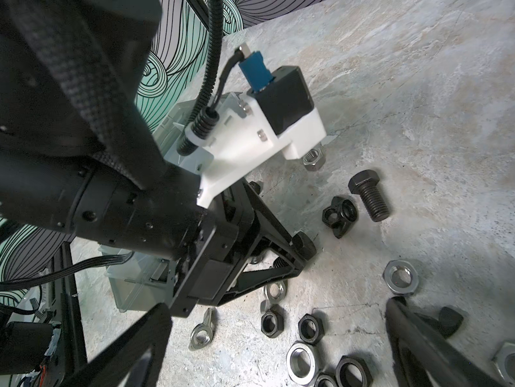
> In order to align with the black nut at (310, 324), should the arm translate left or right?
right
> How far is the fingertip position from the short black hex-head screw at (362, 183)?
approximately 13.5 cm
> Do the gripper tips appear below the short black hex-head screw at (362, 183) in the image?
yes
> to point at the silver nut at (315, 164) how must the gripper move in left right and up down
right 4.7 cm; up 0.2 cm
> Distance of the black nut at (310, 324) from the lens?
approximately 17.6 cm
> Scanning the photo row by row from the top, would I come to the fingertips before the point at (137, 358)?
yes
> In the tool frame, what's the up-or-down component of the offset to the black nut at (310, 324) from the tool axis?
down 8.3 cm
